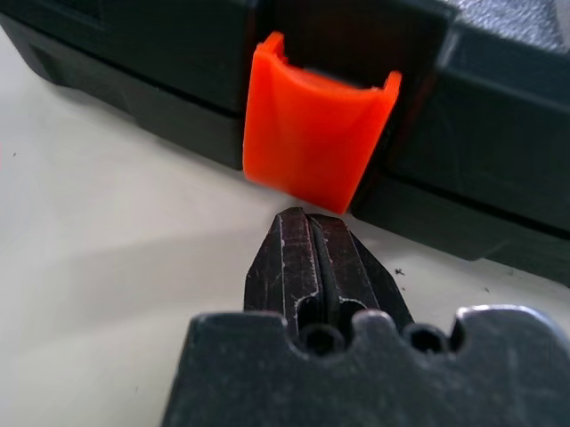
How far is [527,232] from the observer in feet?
0.241

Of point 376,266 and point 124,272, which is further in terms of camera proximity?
point 124,272

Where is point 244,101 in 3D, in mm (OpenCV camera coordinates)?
(-8, -24, 77)

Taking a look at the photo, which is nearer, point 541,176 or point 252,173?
point 541,176

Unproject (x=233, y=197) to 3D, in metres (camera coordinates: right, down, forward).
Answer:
(-0.014, -0.005, 0.108)

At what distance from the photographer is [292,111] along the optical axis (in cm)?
6.7

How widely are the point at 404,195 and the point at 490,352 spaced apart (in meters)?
0.038

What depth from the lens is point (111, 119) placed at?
0.118m

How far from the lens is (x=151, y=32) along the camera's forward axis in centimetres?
6.9

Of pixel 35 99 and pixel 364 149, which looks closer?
pixel 364 149

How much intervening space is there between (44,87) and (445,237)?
13.8cm

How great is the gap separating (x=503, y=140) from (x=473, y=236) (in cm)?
3.0

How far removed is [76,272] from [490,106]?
10.8 centimetres

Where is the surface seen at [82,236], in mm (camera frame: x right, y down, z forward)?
(-59, 7, 104)

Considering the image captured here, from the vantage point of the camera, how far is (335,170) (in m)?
0.076

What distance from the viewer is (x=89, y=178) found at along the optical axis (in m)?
0.111

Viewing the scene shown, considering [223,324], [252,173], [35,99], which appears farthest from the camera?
[35,99]

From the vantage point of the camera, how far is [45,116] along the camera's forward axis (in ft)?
0.388

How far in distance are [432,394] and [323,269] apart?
0.100 feet

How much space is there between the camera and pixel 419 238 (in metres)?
0.093

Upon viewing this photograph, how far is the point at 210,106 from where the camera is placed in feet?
0.265

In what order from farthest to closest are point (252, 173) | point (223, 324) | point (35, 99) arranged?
point (35, 99)
point (252, 173)
point (223, 324)

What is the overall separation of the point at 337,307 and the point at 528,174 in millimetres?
42
